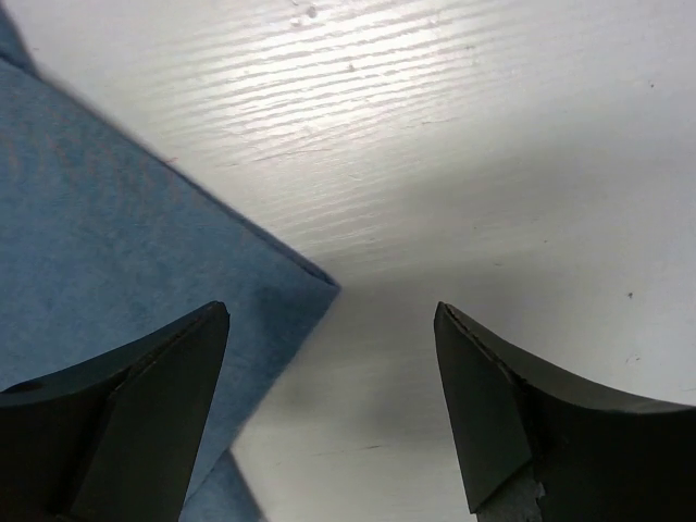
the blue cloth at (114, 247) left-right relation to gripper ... left
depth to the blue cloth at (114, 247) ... 6.9 inches
